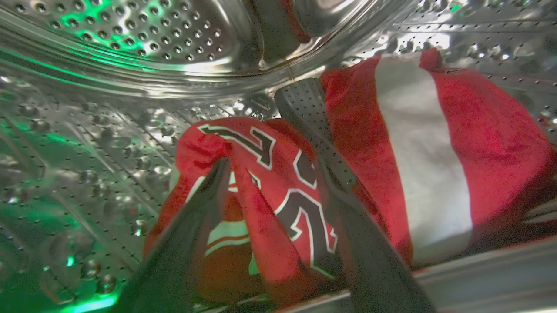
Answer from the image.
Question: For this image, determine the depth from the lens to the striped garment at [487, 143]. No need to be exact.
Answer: 146 mm

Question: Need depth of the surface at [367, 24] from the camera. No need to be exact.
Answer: 296 mm

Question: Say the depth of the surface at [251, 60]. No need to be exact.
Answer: 321 mm

